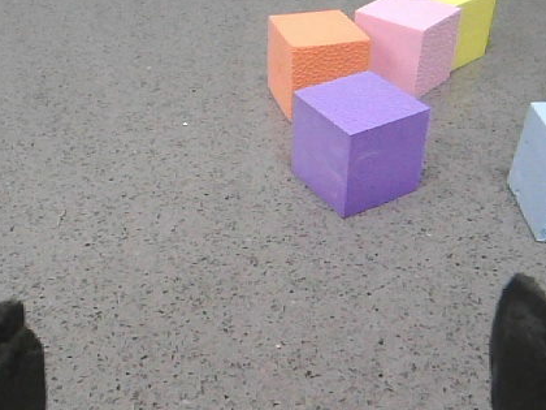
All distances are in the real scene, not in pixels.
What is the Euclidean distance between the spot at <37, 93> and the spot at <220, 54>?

Around 161 mm

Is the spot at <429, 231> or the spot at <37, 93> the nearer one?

The spot at <429, 231>

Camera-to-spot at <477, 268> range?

Around 351 mm

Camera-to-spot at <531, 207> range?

Around 378 mm

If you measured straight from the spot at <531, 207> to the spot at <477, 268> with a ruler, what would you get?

Around 59 mm

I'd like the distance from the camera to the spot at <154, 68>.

Around 554 mm

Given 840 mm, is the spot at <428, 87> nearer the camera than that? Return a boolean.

True

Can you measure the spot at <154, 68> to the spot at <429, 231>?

Around 296 mm

